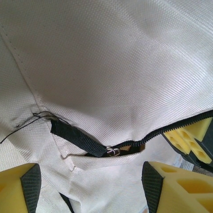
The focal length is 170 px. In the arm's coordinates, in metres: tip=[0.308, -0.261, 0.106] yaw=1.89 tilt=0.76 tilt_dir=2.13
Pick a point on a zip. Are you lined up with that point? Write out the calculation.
Zip: at (175, 126)
Spot straight below the gripper: (58, 147)
Error right in the image ≈ 0.078 m
Error up in the image ≈ 0.006 m
Image right, in the arm's axes = (cos(yaw), sin(yaw)) = (cos(1.89), sin(1.89)) = (-0.314, 0.949)
Image up, in the arm's axes = (-sin(yaw), cos(yaw)) = (-0.949, -0.314)
Move = error right * image right + error up * image up = 0.078 * (-0.314, 0.949) + 0.006 * (-0.949, -0.314) = (-0.030, 0.072) m
Target = tip + move = (0.308, -0.261) + (-0.030, 0.072) = (0.278, -0.189) m
Distance to move = sqrt((-0.030)^2 + 0.072^2) = 0.078 m
Lined up (within 0.02 m)? 0.078 >= 0.02, so no
